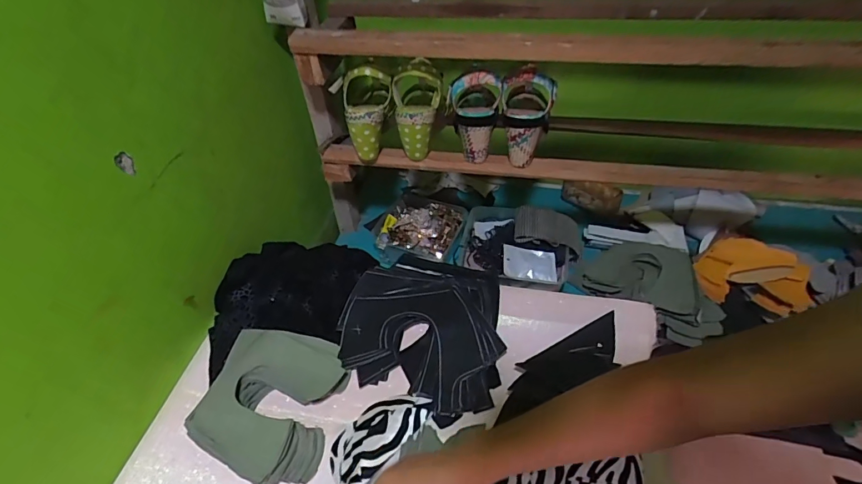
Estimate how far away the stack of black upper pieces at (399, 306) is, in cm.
60.6
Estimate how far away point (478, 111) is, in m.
0.65
